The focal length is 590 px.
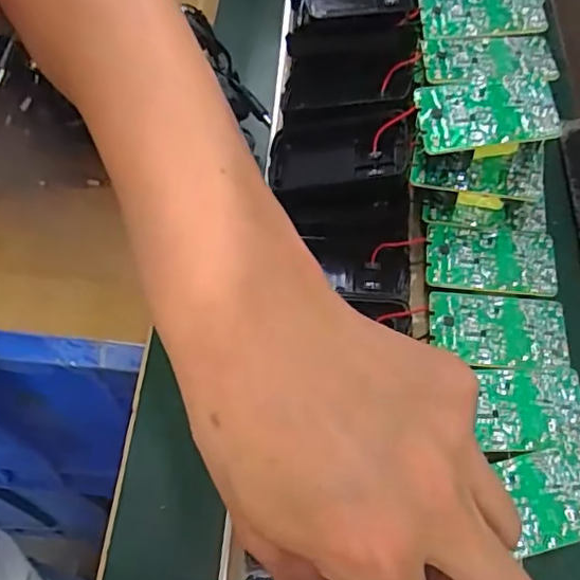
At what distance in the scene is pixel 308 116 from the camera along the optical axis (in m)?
0.313

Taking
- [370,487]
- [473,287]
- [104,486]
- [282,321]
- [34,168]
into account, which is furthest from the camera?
[104,486]

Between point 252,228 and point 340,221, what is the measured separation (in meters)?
0.101

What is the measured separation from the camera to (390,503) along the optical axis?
158 millimetres

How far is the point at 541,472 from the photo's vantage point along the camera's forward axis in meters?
0.230

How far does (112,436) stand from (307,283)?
39.5 cm

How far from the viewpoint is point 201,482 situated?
1.011 feet

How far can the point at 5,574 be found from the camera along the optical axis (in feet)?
1.362

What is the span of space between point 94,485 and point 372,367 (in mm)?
561

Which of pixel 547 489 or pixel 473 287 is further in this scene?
pixel 473 287

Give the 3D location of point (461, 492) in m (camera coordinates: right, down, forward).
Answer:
(0.050, 0.058, 0.164)

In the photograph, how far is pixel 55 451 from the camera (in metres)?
0.601

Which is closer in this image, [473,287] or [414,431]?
[414,431]

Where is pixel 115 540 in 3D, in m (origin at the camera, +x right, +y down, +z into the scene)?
(-0.087, 0.126, 0.300)

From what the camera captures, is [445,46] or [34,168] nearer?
[445,46]

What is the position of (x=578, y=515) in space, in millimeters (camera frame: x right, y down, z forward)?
(113, 89, 219)

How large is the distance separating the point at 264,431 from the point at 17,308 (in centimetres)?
27.0

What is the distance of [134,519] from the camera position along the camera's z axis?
304 mm

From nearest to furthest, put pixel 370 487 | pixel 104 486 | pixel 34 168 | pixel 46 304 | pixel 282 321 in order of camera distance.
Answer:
1. pixel 370 487
2. pixel 282 321
3. pixel 46 304
4. pixel 34 168
5. pixel 104 486

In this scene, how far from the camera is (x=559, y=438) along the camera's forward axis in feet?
0.776

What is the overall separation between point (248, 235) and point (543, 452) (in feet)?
0.490

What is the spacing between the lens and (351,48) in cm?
33.5

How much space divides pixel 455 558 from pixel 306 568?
0.184ft
